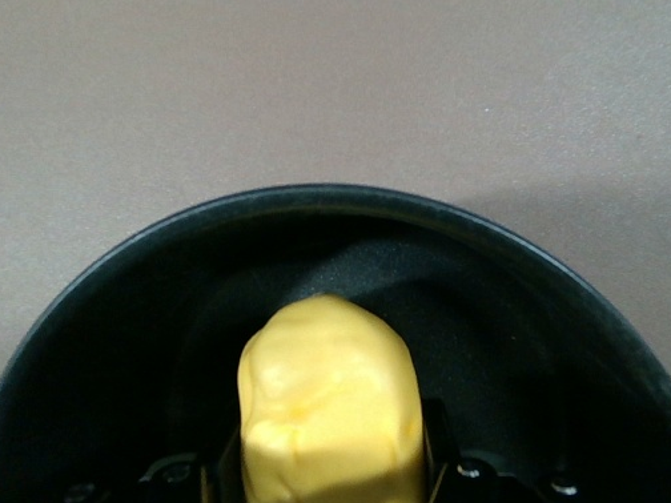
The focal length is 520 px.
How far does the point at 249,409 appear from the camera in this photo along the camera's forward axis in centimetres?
13.0

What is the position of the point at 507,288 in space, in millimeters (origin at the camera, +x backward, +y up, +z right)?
(-159, -11, 54)

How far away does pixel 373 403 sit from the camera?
0.409ft

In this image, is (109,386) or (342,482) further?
(109,386)

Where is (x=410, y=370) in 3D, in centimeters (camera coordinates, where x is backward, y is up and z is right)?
(-13.4, -3.1, 2.0)

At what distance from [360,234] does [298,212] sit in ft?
0.182

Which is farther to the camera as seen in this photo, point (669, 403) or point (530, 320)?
point (530, 320)

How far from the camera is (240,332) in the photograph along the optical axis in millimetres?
175

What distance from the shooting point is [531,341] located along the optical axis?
0.160m

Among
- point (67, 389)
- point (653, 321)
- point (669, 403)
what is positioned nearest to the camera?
point (669, 403)

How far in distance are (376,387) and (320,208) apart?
4.7 centimetres

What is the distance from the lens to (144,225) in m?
0.209

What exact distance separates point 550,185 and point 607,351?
0.083m

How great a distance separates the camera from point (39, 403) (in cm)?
13.0

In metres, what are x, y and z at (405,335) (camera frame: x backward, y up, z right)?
(-0.172, -0.028, 0.023)

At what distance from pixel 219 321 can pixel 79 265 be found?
7.8 cm

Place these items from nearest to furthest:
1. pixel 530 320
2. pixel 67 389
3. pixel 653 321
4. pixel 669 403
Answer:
pixel 669 403, pixel 67 389, pixel 530 320, pixel 653 321

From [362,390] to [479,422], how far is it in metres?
0.067

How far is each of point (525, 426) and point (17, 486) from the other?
14.4 cm

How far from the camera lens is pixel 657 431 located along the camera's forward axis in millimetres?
111

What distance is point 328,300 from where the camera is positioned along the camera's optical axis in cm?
14.0

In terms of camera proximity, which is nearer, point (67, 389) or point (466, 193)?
point (67, 389)

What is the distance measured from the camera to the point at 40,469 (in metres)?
0.136
